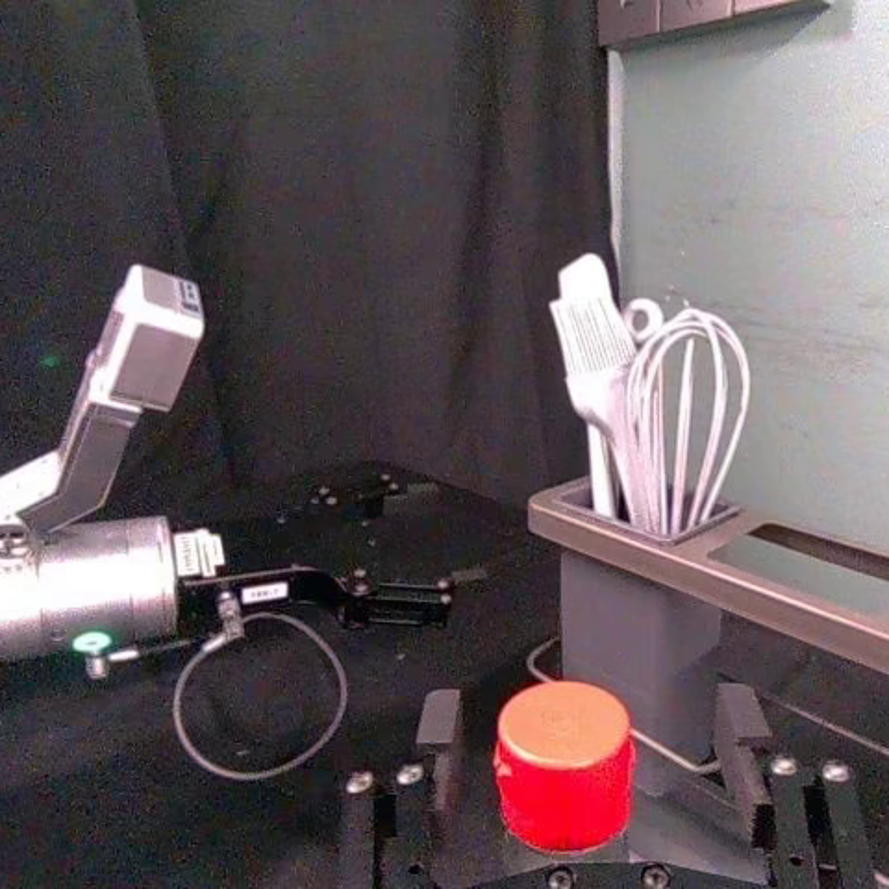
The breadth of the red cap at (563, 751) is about 2.9 cm.
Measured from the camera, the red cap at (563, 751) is 14.8 cm away.
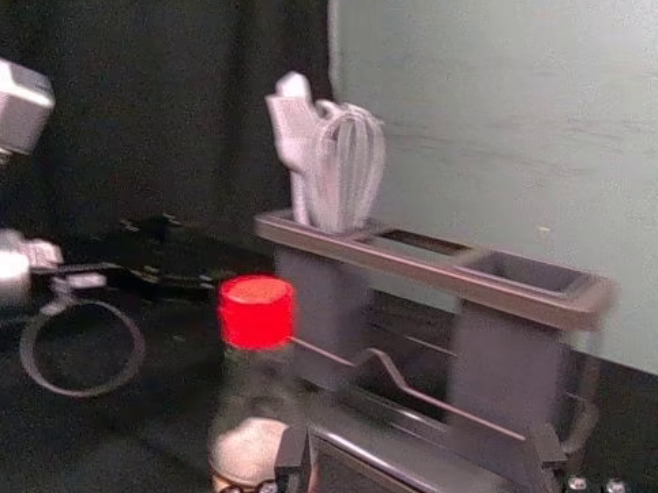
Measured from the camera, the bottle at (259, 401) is 22.9 cm away.
